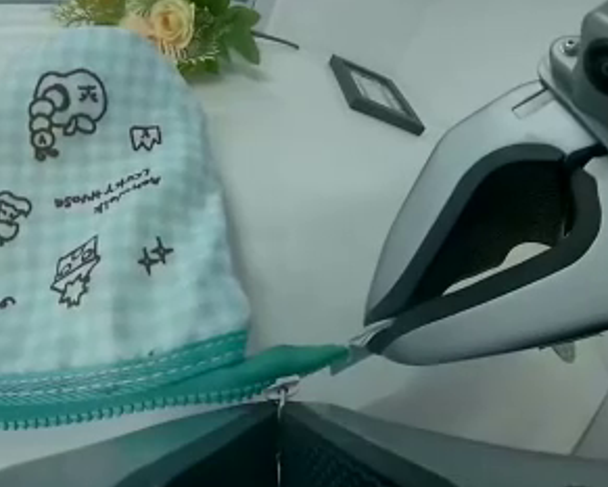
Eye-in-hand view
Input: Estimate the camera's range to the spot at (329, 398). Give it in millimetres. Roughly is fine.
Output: Maybe 150 mm.
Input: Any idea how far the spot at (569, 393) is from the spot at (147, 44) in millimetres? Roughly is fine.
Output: Best guess: 435 mm.
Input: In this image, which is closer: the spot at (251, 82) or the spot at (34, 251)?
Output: The spot at (34, 251) is the nearer one.
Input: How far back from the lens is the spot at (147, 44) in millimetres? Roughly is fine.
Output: 138 mm.
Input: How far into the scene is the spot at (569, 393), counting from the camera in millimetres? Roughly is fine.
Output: Around 241 mm.
